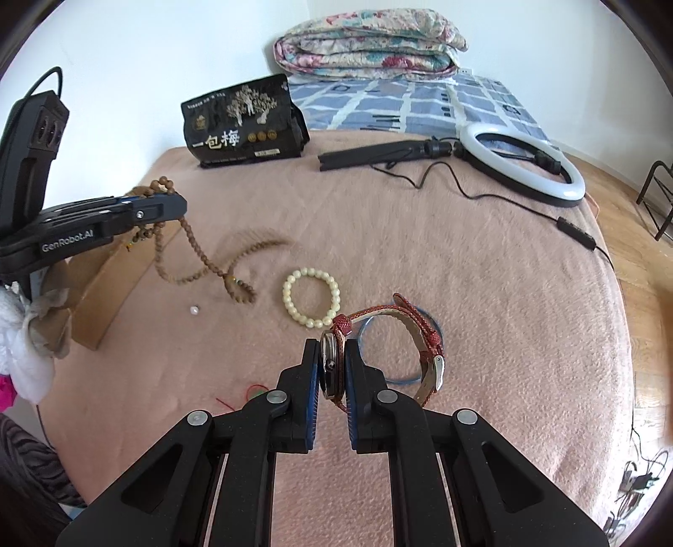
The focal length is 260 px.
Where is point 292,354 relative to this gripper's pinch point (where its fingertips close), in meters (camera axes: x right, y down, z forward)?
(-0.033, 0.025, 0.078)

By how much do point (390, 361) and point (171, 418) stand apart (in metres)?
0.21

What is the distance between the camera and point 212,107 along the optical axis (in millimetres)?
351

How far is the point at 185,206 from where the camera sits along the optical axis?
161mm

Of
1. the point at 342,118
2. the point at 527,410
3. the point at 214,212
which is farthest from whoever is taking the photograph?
the point at 342,118

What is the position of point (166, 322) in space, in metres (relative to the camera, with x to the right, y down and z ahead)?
(-0.185, 0.048, 0.246)

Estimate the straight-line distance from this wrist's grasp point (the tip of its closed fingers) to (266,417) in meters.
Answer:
0.07

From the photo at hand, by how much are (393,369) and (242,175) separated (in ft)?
1.26

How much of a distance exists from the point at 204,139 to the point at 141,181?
0.29m

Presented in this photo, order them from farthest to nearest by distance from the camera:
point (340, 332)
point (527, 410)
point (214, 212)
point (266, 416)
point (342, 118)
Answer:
point (342, 118) > point (214, 212) > point (527, 410) > point (340, 332) > point (266, 416)

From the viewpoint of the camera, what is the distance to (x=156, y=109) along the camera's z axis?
0.47m

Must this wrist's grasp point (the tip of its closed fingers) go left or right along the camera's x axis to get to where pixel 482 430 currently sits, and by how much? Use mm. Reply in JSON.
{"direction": "right", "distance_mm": 42}

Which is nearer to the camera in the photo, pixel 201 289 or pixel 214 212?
pixel 201 289

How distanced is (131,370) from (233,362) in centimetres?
14.2

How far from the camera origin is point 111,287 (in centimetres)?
25.1

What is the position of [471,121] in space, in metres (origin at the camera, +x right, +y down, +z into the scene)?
(0.333, -0.377, 0.463)

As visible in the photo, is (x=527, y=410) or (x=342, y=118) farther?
(x=342, y=118)

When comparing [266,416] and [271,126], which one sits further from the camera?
[271,126]

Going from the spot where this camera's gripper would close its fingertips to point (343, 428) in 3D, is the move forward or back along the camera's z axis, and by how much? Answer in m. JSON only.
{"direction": "forward", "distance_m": 0.038}

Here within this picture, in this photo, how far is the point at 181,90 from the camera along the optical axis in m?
0.52

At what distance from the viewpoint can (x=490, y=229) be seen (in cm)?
25.2

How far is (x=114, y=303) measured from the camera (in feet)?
0.85

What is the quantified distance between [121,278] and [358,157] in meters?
0.38

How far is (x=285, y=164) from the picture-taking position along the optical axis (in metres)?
0.39

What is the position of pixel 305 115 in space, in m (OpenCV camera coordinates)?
(-0.065, -0.411, 0.551)

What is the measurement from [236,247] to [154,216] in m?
0.15

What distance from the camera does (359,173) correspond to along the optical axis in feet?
1.14
